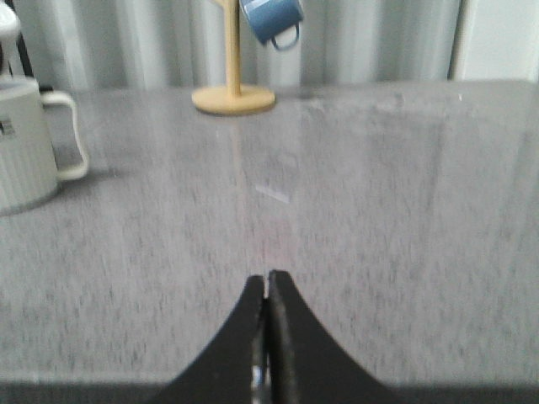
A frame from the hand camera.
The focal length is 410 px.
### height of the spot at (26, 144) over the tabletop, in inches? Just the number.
2.1

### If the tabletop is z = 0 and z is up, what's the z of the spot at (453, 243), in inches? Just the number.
0.0

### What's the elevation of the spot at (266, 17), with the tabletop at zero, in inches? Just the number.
4.8

